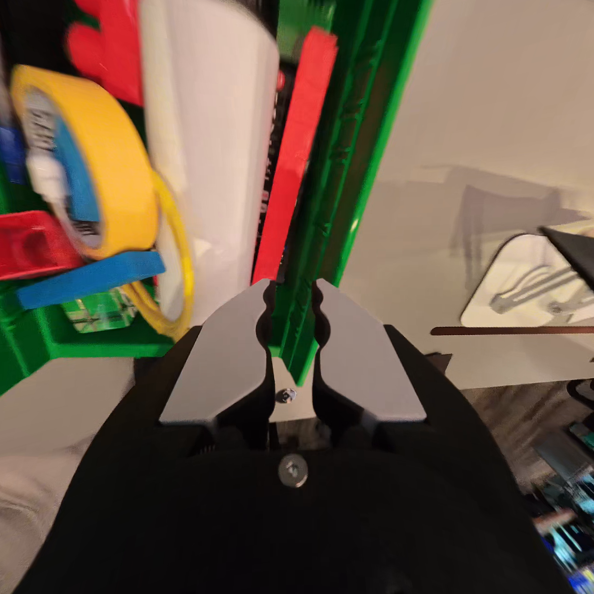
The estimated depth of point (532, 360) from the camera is 56 cm.
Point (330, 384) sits 7 cm from the camera.
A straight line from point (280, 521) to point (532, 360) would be 75 cm long.
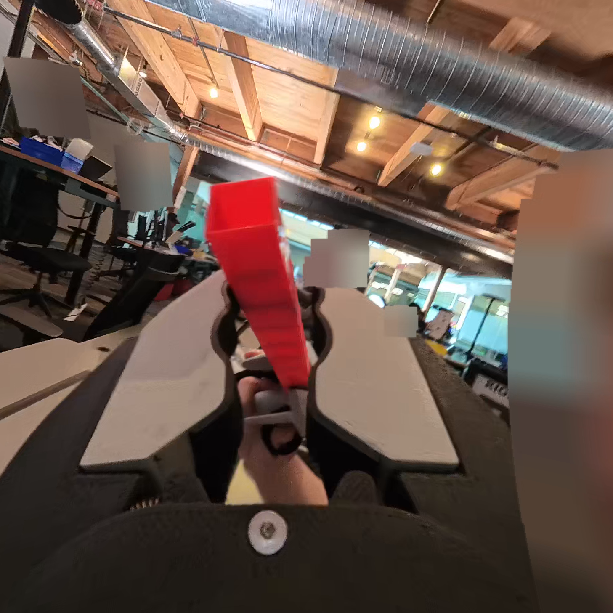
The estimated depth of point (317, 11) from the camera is 212 cm.
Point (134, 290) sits 120 cm from the camera.
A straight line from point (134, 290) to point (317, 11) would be 216 cm long.
